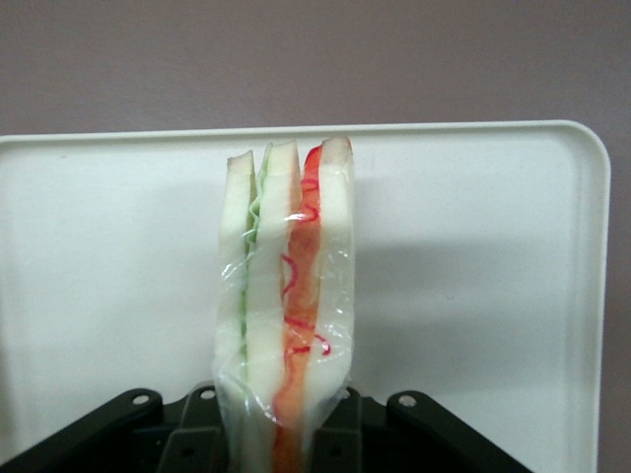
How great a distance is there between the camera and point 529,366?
0.846 feet

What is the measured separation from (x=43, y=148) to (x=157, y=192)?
2.67 inches

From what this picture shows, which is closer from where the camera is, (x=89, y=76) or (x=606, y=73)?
(x=89, y=76)

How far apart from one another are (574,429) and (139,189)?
0.327 meters

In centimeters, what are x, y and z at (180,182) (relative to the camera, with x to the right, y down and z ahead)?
(-8.2, -3.5, 22.9)

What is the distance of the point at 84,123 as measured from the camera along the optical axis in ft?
0.728

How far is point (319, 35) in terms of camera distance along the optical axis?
228 millimetres

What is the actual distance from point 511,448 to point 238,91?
29.8 centimetres

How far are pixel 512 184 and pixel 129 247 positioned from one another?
24.3cm

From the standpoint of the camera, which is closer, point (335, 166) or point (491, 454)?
point (491, 454)

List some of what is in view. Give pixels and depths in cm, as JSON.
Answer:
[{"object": "sandwich", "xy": [285, 316], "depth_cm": 11.0}]

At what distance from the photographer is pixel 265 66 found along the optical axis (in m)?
0.227

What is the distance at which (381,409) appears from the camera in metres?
0.108

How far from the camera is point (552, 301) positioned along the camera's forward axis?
0.836 ft

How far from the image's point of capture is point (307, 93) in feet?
0.757

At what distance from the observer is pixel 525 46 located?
239 mm

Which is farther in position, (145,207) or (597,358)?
(597,358)

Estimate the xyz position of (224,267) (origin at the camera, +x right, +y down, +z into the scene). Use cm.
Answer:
(-2.9, 0.8, 11.9)
